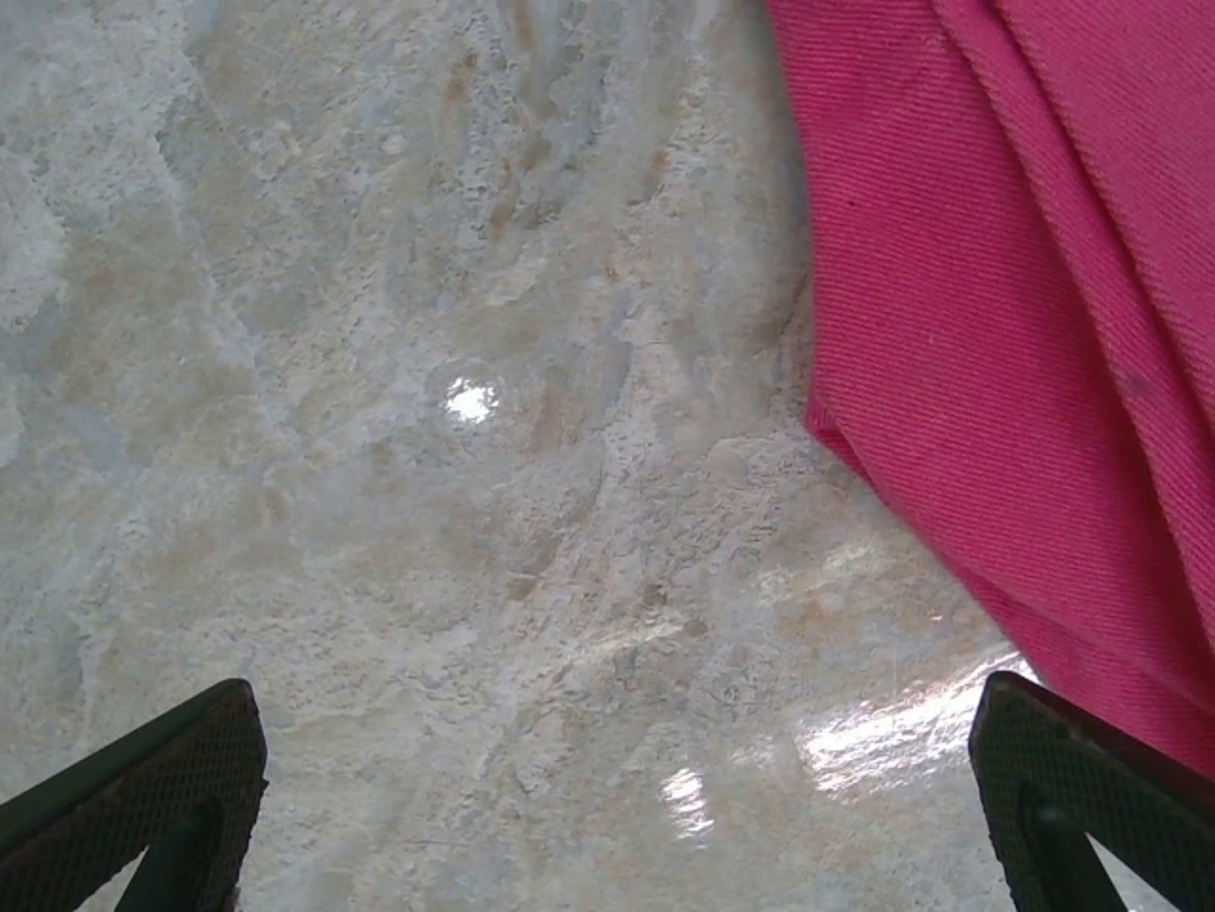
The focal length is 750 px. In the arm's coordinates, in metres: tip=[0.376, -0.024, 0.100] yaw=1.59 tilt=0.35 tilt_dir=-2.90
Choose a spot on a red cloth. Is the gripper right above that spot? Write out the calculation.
Red cloth: at (1010, 152)
Spot straight below the gripper: (646, 547)
Offset right in the image ≈ 0.071 m
Offset up in the image ≈ 0.085 m
Image right, in the arm's axes = (cos(yaw), sin(yaw)) = (cos(1.59), sin(1.59)) = (-0.019, 1.000)
Image up, in the arm's axes = (-sin(yaw), cos(yaw)) = (-1.000, -0.019)
Move = offset right × image right + offset up × image up = 0.071 × (-0.019, 1.000) + 0.085 × (-1.000, -0.019) = (-0.086, 0.069) m
Target = tip + move = (0.376, -0.024) + (-0.086, 0.069) = (0.290, 0.045) m
Length of the move = √((-0.086)² + 0.069²) = 0.110 m
Lined up (within 0.02 m)? 0.110 ≥ 0.02, so no
